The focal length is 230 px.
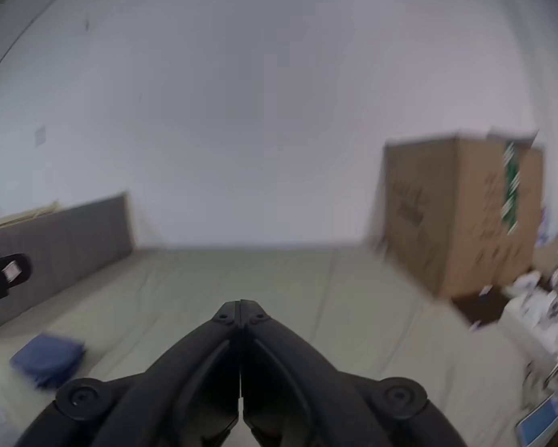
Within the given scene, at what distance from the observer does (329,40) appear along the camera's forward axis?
0.94 meters

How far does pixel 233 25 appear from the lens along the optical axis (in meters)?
0.93

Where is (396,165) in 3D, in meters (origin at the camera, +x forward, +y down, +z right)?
(0.991, -0.261, 0.569)

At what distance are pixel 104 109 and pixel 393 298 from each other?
1882 millimetres

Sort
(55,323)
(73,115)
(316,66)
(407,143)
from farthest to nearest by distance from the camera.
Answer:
(73,115)
(316,66)
(407,143)
(55,323)

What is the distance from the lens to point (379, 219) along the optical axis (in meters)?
1.19

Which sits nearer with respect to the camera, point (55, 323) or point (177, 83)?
point (55, 323)

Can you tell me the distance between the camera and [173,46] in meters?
0.97

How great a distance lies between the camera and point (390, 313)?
62.1 cm

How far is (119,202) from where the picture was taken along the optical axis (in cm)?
112.7

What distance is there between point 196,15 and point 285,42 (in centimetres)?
58.2

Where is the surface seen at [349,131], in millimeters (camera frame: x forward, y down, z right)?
(1076, -453, 374)

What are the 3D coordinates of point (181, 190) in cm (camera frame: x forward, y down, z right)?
(120.4, -18.8, -55.4)

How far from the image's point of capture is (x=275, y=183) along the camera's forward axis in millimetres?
1167

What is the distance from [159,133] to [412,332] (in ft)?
4.80

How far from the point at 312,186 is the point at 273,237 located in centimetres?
34.2

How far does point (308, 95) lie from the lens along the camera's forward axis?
1036 millimetres

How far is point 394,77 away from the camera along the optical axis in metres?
0.97

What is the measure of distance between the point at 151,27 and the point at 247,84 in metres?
0.82

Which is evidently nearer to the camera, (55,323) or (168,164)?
(55,323)

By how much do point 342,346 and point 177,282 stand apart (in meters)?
0.69

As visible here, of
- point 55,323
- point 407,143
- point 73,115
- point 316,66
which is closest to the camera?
point 55,323

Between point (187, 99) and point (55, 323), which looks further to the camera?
point (187, 99)
